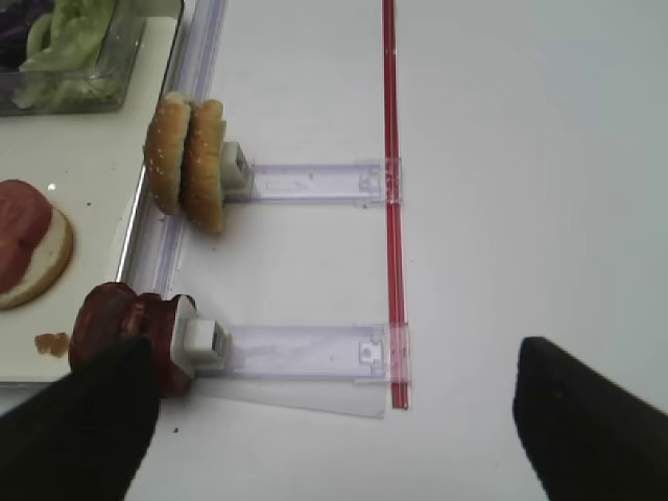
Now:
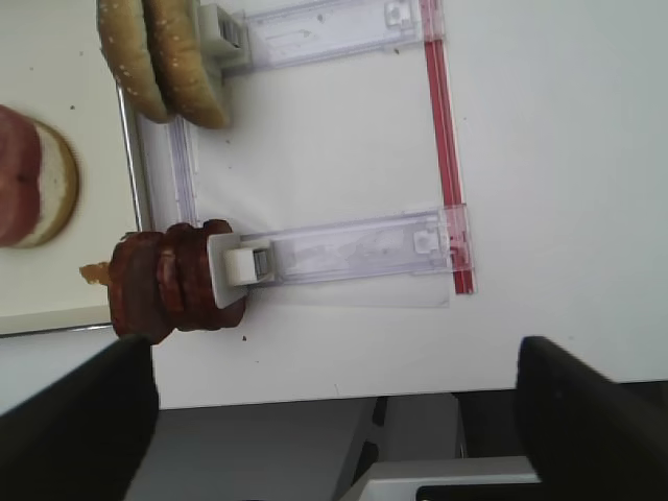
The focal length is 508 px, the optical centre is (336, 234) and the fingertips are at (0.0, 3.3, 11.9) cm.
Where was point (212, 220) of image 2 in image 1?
[182, 295]
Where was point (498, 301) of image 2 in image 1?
[431, 419]
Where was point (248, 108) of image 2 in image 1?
[239, 227]
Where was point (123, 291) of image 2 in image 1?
[91, 318]
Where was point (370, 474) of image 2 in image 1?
out of view
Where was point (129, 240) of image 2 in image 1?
[109, 286]
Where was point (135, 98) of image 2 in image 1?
[158, 177]
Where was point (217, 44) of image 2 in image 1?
[230, 169]
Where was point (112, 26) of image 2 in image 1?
[163, 123]
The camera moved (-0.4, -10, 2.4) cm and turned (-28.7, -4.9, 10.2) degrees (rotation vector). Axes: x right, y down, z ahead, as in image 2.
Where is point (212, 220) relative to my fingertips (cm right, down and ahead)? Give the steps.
Same point in image 1: (182, 295)
Lens distortion: small
With the camera's turn undone = (182, 295) rotated by (28.7, 4.9, -10.2) degrees = (212, 58)
Disparity in y = 58 - 220 = -162 px
Pixels from centre = 58 - 234 = -176 px
Depth = (focal length * move down - pixels from centre * move ahead) / disparity = (508 * (-10) - (-176) * 2.4) / (-162) = (-5080 - (-422.4)) / (-162) = -4657.6 / (-162) = 28.8 cm
Right of the camera = (x - centre x) * depth / focal length = (212 - 336) * 28.8 / 508 = -7.0 cm
Down from the camera = (y - centre y) * depth / focal length = (220 - 234) * 28.8 / 508 = -0.8 cm
Offset = (right, down, depth) - fingertips = (-7.0, -0.8, 28.8) - (0.0, 3.3, 11.9) = (-7.0, -4.1, 16.9) cm
Between the fingers? no
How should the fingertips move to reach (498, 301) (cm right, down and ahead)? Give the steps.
Same point in image 1: (431, 419)
Lens distortion: small
With the camera's turn undone = (431, 419) rotated by (28.7, 4.9, -10.2) degrees = (481, 135)
Disparity in y = 135 - 301 = -166 px
Pixels from centre = 135 - 234 = -99 px
Depth = (focal length * move down - pixels from centre * move ahead) / disparity = (508 * (-10) - (-99) * 2.4) / (-166) = (-5080 - (-237.6)) / (-166) = -4842.4 / (-166) = 29.2 cm
Right of the camera = (x - centre x) * depth / focal length = (498 - 336) * 29.2 / 508 = 9.3 cm
Down from the camera = (y - centre y) * depth / focal length = (301 - 234) * 29.2 / 508 = 3.9 cm
Offset = (right, down, depth) - fingertips = (9.3, 3.9, 29.2) - (0.0, 3.3, 11.9) = (9.3, 0.6, 17.3) cm
Between the fingers? no
